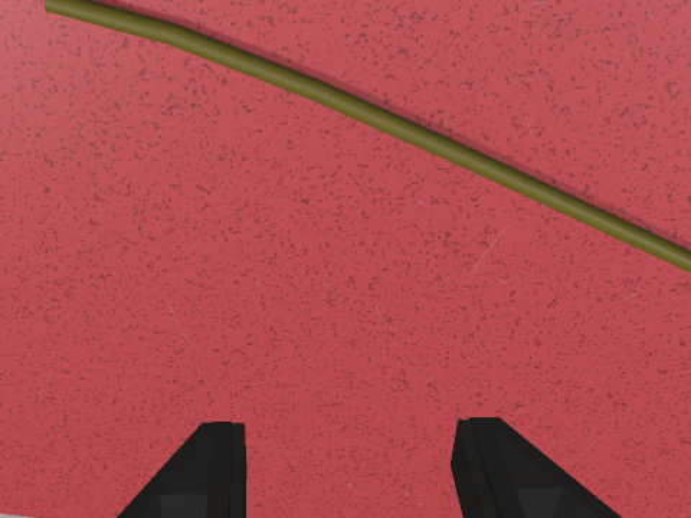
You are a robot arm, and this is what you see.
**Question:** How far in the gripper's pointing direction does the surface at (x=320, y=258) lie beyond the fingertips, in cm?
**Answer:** approx. 15.2 cm

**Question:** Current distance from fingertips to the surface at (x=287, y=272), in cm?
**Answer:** approx. 17.5 cm

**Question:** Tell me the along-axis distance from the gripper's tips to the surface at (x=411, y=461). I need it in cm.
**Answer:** approx. 15.0 cm

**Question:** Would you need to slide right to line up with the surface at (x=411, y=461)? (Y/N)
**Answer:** Y

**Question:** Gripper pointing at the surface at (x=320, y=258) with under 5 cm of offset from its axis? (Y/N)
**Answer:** N

